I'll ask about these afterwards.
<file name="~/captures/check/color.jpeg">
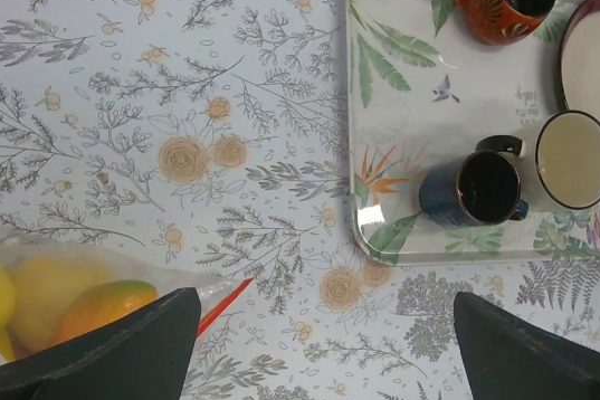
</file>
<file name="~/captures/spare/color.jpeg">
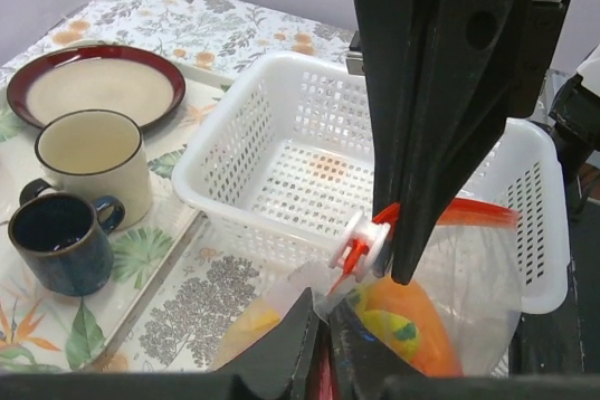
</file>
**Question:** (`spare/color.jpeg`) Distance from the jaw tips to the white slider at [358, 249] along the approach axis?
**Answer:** 0.6 cm

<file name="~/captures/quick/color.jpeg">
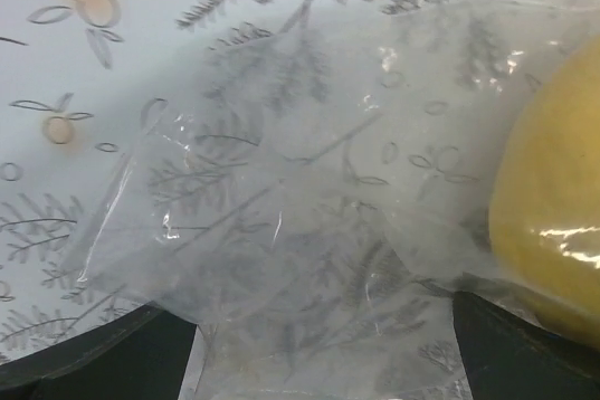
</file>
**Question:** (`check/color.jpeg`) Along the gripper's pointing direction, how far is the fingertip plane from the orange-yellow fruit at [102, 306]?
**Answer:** 5.7 cm

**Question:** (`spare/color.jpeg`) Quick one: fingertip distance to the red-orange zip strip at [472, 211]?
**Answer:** 8.7 cm

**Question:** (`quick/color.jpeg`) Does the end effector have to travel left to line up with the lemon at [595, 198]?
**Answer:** nope

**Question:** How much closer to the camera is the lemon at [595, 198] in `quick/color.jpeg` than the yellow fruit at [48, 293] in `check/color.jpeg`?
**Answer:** 18.6 cm

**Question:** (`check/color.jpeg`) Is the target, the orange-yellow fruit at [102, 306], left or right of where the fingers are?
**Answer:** left

